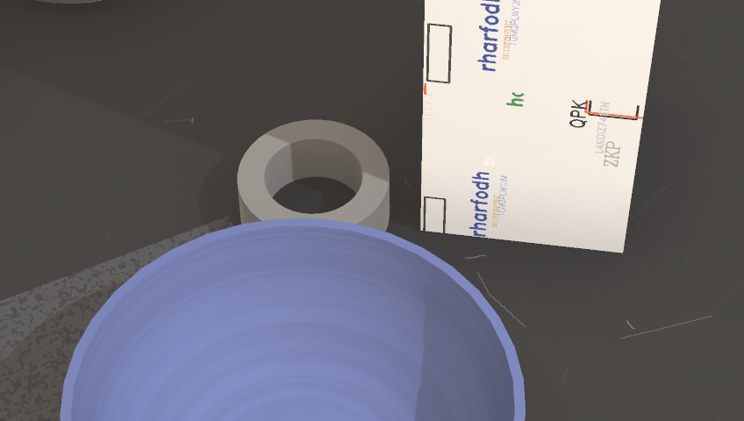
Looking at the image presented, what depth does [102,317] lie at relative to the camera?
555mm

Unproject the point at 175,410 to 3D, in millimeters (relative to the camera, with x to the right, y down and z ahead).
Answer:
(-59, 60, 577)

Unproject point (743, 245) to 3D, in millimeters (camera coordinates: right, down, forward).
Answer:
(121, 11, 629)

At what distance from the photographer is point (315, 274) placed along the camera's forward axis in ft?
1.921

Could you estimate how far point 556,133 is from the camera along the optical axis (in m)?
0.587

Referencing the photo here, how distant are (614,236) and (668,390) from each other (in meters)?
0.056

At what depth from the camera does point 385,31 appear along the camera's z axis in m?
0.693

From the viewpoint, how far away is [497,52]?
56.4 cm

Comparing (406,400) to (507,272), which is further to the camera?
(507,272)

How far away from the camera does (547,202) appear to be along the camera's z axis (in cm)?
61.2

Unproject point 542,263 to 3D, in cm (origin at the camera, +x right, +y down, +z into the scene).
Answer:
(5.5, 1.7, 62.5)

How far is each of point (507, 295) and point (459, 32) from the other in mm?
99

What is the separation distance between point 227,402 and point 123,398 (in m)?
0.036

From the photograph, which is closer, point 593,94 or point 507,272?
point 593,94

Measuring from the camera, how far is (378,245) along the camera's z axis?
0.574m

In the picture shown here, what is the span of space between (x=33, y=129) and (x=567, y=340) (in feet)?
0.654

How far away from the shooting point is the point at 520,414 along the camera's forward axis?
533 millimetres

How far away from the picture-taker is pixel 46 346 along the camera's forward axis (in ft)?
1.984
